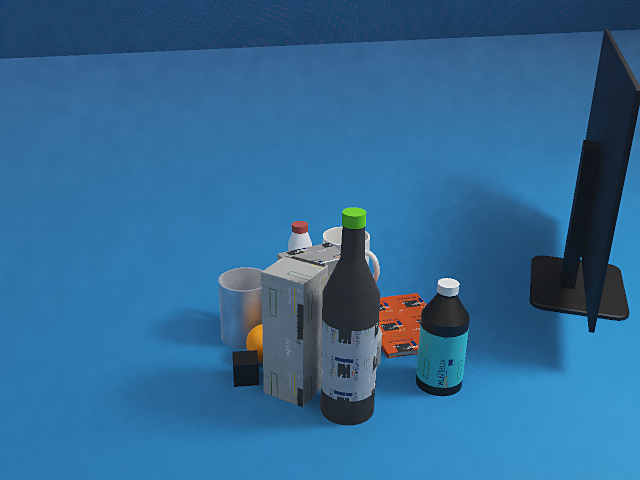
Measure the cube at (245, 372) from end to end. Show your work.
True size ≈ 5.0 cm
Endpoints: (245, 351), (246, 385)
Size in pixels = √((246 − 245)² + (385 − 351)²) = 34 px
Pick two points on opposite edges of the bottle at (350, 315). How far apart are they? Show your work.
True size ≈ 7.3 cm
Endpoints: (322, 315), (378, 316)
Size in pixels = √((378 − 322)² + (316 − 315)²) = 56 px
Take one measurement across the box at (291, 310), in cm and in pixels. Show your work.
True size ≈ 20.8 cm
Endpoints: (286, 400), (295, 257)
Size in pixels = √((295 − 286)² + (400 − 257)²) = 143 px
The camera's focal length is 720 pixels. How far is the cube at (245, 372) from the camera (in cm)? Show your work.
Depth = focal length × true size ÷ size in pixels = 720 × 5.0 ÷ 34 = 105.9 cm
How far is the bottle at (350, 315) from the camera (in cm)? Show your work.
Depth = focal length × true size ÷ size in pixels = 720 × 7.3 ÷ 56 = 93.9 cm
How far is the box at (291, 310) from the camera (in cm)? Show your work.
Depth = focal length × true size ÷ size in pixels = 720 × 20.8 ÷ 143 = 104.7 cm
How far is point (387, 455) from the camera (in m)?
0.930
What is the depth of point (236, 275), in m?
1.185
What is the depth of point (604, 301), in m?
1.294
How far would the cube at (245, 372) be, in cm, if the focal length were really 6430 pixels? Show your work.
Depth = focal length × true size ÷ size in pixels = 6430 × 5.0 ÷ 34 = 945.6 cm
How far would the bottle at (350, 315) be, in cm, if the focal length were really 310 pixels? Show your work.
Depth = focal length × true size ÷ size in pixels = 310 × 7.3 ÷ 56 = 40.4 cm
